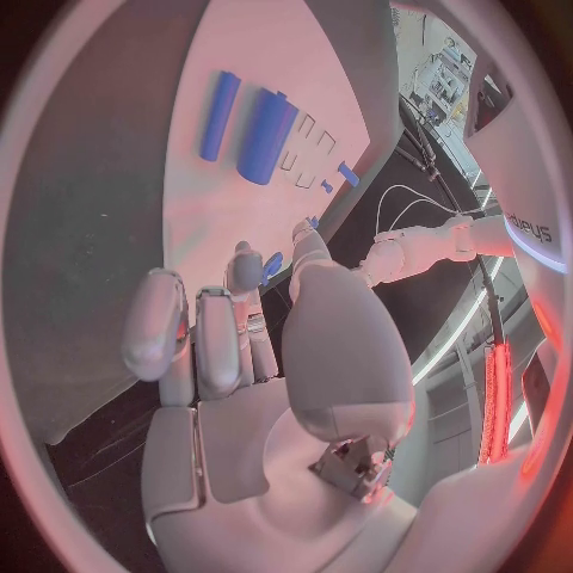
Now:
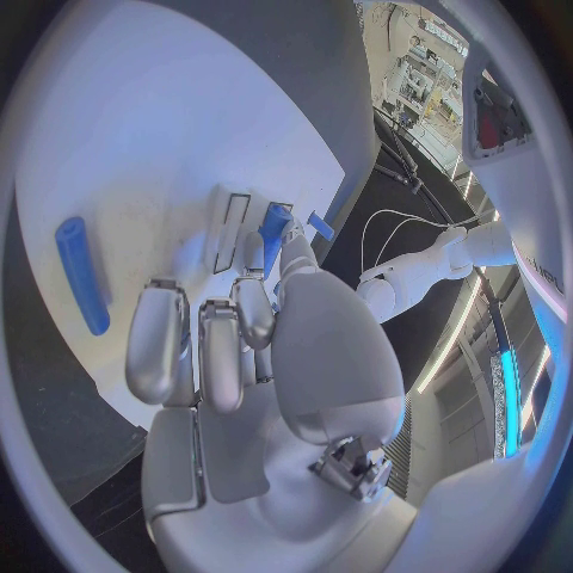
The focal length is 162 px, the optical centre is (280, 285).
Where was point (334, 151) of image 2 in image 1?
[365, 118]
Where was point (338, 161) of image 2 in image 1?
[366, 128]
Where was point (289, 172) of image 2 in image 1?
[334, 120]
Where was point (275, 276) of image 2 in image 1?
[307, 208]
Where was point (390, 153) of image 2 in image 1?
[412, 140]
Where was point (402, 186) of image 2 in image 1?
[420, 172]
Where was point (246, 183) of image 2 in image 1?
[311, 115]
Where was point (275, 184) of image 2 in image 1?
[325, 124]
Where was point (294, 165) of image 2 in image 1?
[338, 116]
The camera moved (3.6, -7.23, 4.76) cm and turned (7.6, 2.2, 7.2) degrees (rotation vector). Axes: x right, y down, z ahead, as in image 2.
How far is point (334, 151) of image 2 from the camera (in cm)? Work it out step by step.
Match in image 1: (365, 118)
Lens distortion: too large to triangulate
Depth by eye ≈ 19.4 cm
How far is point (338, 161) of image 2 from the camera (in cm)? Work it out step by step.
Match in image 1: (366, 128)
Lens distortion: too large to triangulate
Depth by eye ≈ 22.5 cm
